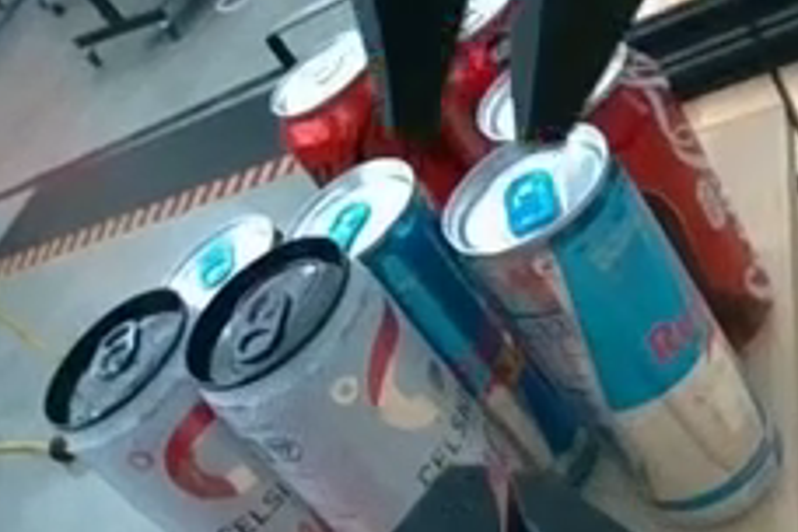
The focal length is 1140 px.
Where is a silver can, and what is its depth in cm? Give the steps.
Pixel: (320, 372)
Edges: (271, 460), (418, 336)
Size in pixels = sqrt((418 - 271)^2 + (460 - 336)^2) = 192 px
Actual size ≈ 5.2 cm
Depth = focal length * actual size / size in pixels = 1140 * 5.2 / 192 = 30.9 cm
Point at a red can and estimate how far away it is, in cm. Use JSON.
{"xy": [638, 117], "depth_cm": 35.7}
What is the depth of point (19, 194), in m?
3.974
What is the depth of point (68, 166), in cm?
389.0
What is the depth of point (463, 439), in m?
0.320
